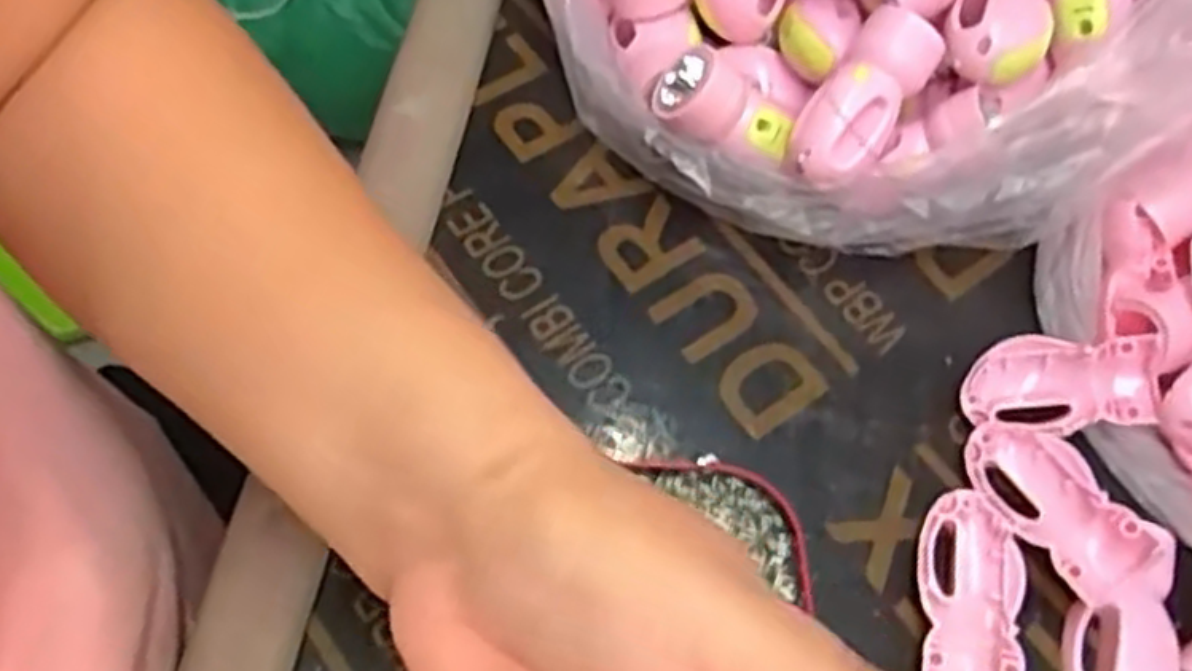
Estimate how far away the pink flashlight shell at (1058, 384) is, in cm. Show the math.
Opposite edges: (959, 389), (1159, 389)
True size ≈ 7.0 cm
Size in the image = 1159 - 959 = 200 px
Focal length ≈ 1080 px
Depth = focal length × true size / size in the image = 1080 × 7.0 / 200 = 37.8 cm
